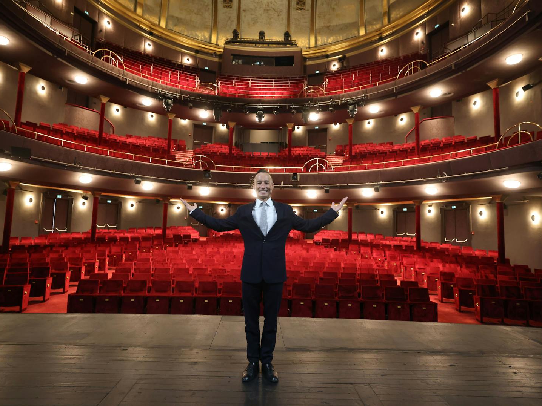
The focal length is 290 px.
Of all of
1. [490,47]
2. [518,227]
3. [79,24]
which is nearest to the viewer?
[490,47]

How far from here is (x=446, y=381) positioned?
198 cm

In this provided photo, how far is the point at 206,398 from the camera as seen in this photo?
5.56 ft

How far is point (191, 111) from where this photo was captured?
1616 centimetres

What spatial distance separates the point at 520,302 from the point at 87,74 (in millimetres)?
15988

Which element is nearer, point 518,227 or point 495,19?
point 518,227

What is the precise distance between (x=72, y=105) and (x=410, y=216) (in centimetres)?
1987

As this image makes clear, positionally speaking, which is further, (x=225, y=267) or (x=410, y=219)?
(x=410, y=219)

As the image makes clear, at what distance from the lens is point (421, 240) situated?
1637 cm

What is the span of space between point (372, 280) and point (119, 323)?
5.06 metres

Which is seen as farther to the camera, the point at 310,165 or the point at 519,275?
the point at 310,165

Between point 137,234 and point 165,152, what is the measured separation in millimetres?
4790

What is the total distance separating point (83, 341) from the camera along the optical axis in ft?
7.91

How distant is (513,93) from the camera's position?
12.1 m

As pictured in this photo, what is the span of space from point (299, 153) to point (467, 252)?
1131cm

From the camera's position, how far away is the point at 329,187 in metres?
14.0

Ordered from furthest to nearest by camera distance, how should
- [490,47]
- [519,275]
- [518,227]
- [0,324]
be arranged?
[518,227] → [490,47] → [519,275] → [0,324]

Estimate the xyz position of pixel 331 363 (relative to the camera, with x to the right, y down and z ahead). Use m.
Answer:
(0.45, 1.19, 2.17)

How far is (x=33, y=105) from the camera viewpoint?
1340 cm

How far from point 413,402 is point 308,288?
4.01 m

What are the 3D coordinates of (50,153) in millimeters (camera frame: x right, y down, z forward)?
(-7580, -1696, 9824)

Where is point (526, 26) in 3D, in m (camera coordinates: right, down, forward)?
(7.23, -5.01, 8.34)

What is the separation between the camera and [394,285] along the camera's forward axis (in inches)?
239
